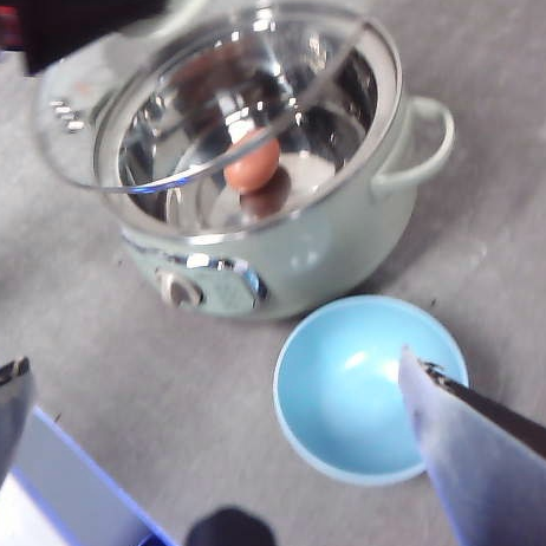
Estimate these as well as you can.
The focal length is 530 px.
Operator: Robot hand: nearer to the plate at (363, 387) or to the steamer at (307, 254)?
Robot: The steamer
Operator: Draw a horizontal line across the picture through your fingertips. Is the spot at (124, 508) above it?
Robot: No
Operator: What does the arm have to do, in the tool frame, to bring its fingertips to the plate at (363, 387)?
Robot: Right: 103 mm / down: 147 mm / forward: 213 mm
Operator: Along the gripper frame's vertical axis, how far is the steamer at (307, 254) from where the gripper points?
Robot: Down: 45 mm
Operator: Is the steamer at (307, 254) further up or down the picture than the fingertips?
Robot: Up
